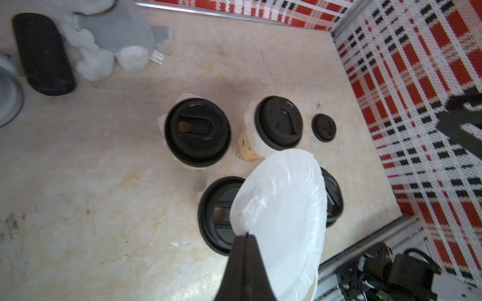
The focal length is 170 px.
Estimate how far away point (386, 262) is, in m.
0.395
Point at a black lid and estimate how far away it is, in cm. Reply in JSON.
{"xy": [196, 129], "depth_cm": 21.8}
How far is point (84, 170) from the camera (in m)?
0.314
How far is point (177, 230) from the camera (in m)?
0.340
